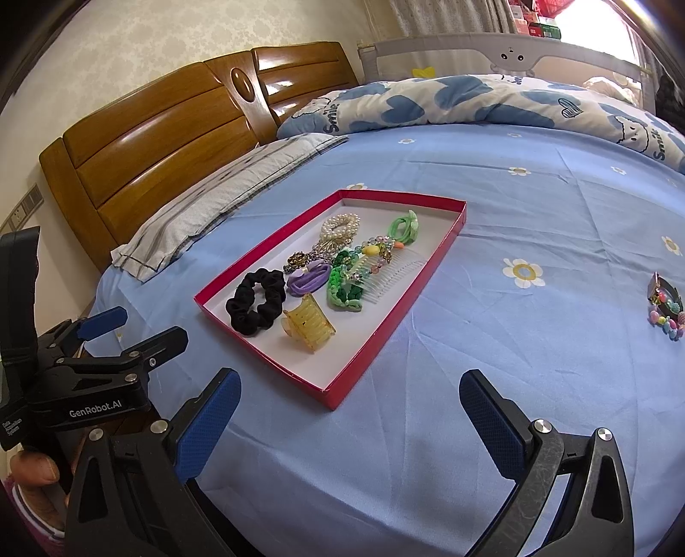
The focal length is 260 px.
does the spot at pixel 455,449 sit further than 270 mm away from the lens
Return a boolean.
false

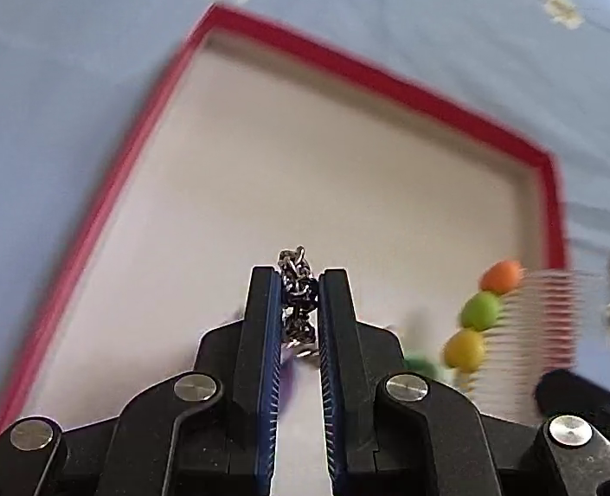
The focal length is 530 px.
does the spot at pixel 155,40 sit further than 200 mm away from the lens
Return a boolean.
true

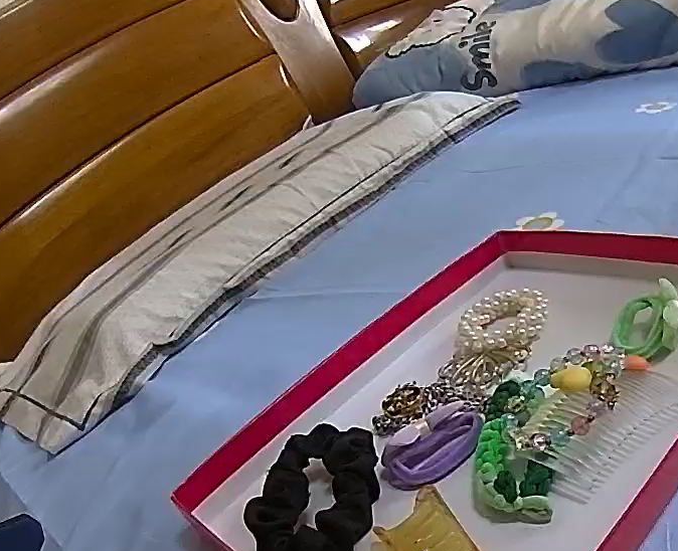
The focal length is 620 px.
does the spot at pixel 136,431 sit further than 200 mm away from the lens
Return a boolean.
true

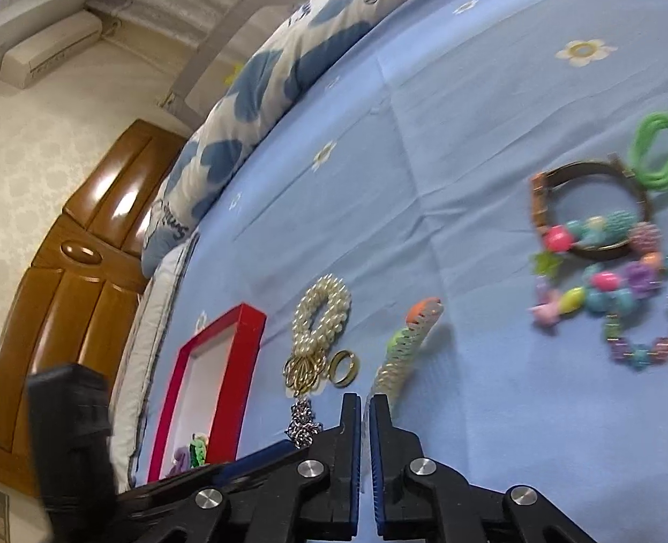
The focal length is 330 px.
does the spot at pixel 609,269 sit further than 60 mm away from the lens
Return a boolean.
true

